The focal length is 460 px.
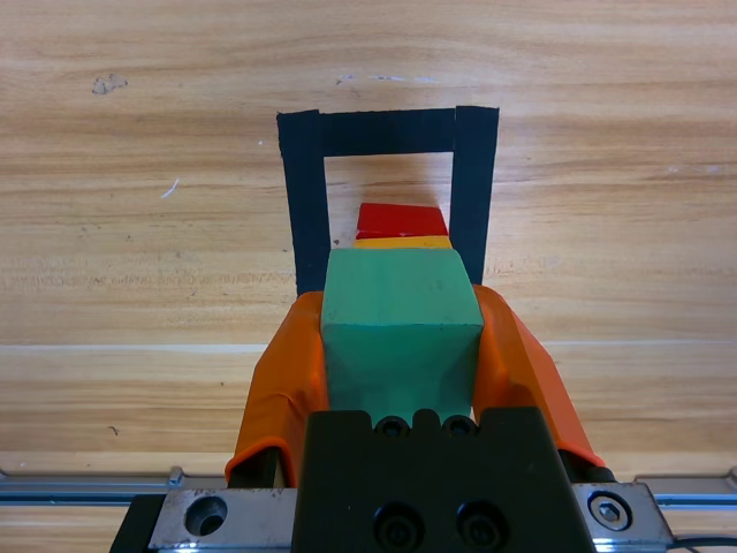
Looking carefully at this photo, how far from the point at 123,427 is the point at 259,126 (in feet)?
0.749

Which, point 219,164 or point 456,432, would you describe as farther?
point 219,164

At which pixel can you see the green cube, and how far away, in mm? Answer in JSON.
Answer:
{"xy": [401, 328], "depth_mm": 115}

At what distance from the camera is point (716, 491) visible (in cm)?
30.3

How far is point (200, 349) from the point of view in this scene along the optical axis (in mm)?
274

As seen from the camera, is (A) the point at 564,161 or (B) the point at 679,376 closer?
(A) the point at 564,161

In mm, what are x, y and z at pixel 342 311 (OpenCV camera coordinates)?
(-6, 8, 119)

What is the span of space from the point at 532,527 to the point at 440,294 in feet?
0.227

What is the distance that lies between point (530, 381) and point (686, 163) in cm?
18.4

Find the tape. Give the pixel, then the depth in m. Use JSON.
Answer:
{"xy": [305, 195], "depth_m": 0.228}

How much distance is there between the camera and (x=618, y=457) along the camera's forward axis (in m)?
0.306

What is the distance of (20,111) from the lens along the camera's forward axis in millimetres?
212

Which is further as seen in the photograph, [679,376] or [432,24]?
[679,376]

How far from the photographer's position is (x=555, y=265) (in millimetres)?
242

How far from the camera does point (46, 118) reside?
8.41 inches

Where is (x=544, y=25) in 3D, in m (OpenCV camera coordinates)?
(0.075, -0.108, 0.190)

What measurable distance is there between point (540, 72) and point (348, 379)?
16.2cm

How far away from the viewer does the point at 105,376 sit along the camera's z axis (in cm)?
28.5

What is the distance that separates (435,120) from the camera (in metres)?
0.209
